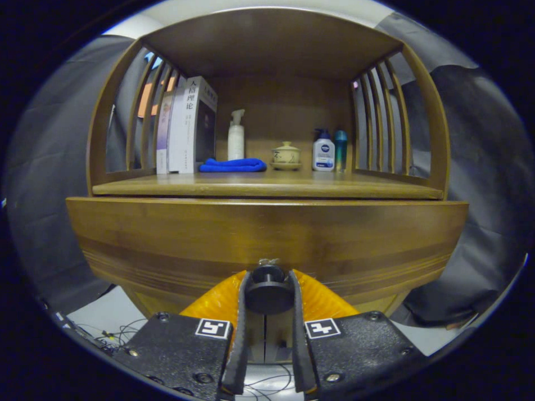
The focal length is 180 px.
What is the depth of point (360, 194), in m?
0.148
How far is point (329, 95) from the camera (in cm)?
47.0
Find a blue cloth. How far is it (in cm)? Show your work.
Location: (251, 164)
Endpoints: (200, 165), (266, 165)
Span in pixels = 266 - 200 = 66 px
Actual span: about 14.5 cm
Depth = focal length * actual span / span in pixels = 180 * 14.5 / 66 = 39.5 cm
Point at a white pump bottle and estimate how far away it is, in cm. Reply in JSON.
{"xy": [236, 132], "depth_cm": 45.4}
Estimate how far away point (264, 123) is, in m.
0.494
